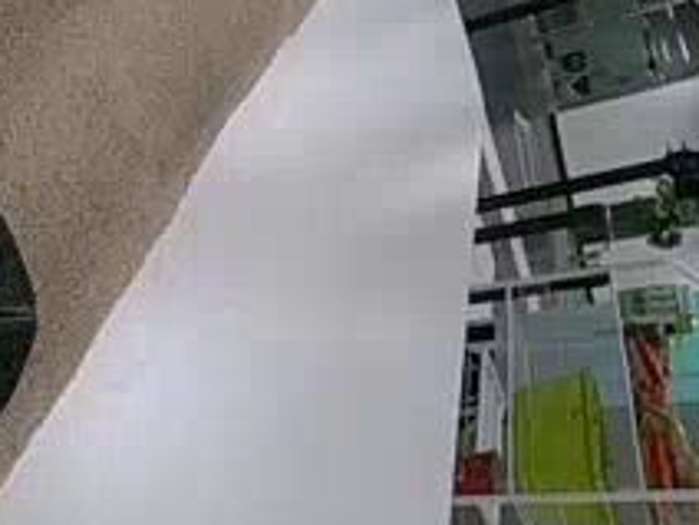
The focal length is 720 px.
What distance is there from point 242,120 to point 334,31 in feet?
0.687

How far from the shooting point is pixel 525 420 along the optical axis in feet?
5.925

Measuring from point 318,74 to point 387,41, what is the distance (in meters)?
0.209

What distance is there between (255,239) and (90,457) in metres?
0.182

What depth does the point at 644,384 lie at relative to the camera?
179.8 centimetres

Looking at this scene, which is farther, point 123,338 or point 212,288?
point 212,288

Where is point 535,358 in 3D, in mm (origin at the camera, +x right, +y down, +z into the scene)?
(554, 292, 2213)

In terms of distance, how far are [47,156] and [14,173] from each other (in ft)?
0.062

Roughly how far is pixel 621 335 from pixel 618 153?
1047.6 cm

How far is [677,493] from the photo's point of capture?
1.496 metres

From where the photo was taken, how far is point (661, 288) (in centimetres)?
200.7

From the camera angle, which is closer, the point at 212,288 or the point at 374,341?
the point at 212,288

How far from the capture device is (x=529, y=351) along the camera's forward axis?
2.239m

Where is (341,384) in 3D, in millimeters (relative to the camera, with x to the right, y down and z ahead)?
(-7, 82, 477)

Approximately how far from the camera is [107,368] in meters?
0.275

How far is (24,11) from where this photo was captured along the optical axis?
0.267 meters

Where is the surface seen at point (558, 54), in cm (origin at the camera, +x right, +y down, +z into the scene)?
(339.4, -340.3, 1244.5)

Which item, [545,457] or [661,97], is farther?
[661,97]

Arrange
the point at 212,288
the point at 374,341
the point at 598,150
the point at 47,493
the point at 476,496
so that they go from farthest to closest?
the point at 598,150, the point at 476,496, the point at 374,341, the point at 212,288, the point at 47,493

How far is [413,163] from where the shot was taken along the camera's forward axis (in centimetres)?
73.3

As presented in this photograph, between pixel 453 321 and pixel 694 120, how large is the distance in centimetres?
1207.4

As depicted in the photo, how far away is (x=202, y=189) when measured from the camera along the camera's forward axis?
36.8 centimetres

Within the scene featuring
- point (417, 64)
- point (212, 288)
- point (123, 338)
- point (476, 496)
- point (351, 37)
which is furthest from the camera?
point (476, 496)
